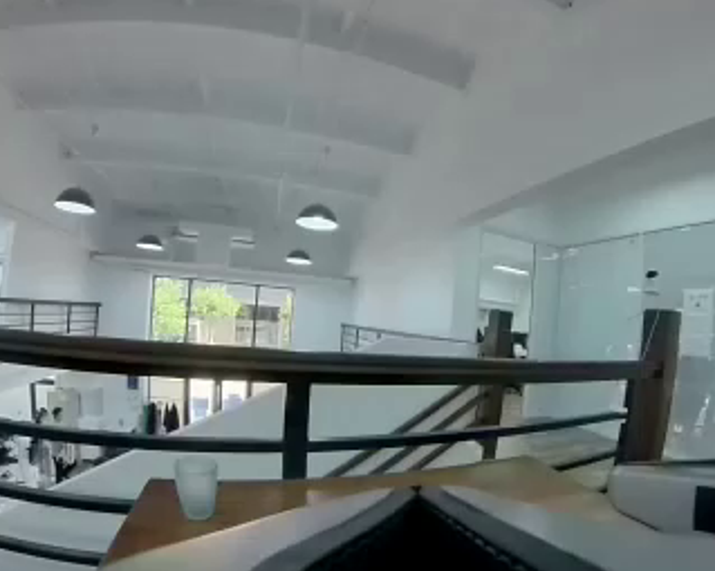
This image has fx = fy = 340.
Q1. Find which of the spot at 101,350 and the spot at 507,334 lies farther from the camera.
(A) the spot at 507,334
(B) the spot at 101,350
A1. (A)

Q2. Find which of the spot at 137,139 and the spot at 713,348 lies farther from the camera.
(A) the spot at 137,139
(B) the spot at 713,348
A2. (A)

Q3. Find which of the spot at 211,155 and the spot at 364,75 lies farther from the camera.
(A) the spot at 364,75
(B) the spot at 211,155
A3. (B)

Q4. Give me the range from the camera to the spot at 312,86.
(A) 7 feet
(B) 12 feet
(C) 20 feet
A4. (B)

